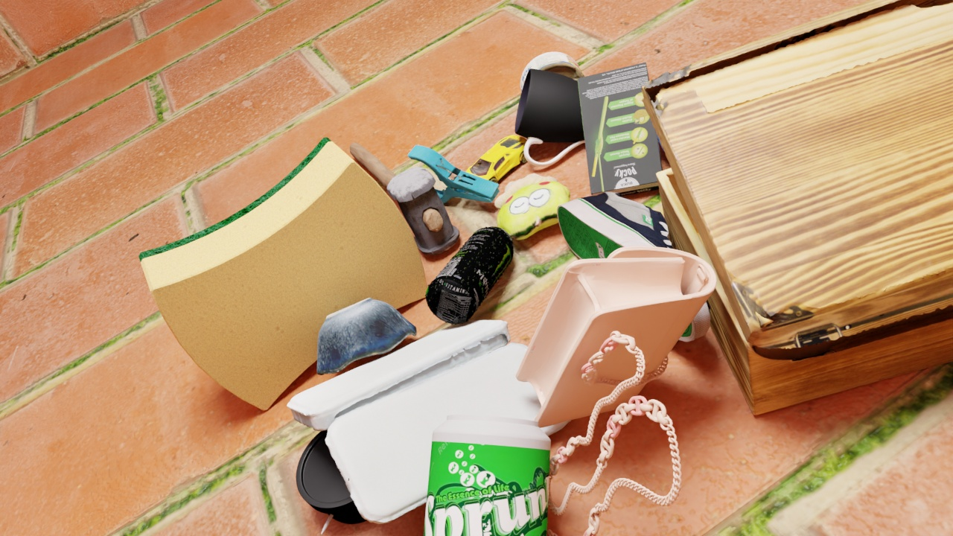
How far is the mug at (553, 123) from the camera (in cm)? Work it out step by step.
Edge pixels: (548, 71), (548, 166)
Real span ≈ 12.0 cm
Apparent span = 166 − 71 = 95 px
Focal length ≈ 680 px
Distance from the camera = focal length × real span ÷ apparent span = 680 × 12.0 ÷ 95 = 85.9 cm
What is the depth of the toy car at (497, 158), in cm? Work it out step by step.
Edge pixels: (477, 175), (525, 138)
Real span ≈ 8.0 cm
Apparent span = √((525 − 477)² + (175 − 138)²) = 61 px
Distance from the camera = focal length × real span ÷ apparent span = 680 × 8.0 ÷ 61 = 89.2 cm
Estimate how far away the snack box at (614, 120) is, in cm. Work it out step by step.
Edge pixels: (613, 69), (629, 193)
Real span ≈ 14.4 cm
Apparent span = √((629 − 613)² + (193 − 69)²) = 125 px
Distance from the camera = focal length × real span ÷ apparent span = 680 × 14.4 ÷ 125 = 78.3 cm
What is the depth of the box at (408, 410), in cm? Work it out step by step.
Edge pixels: (330, 457), (526, 353)
Real span ≈ 19.3 cm
Apparent span = √((526 − 330)² + (457 − 353)²) = 222 px
Distance from the camera = focal length × real span ÷ apparent span = 680 × 19.3 ÷ 222 = 59.1 cm
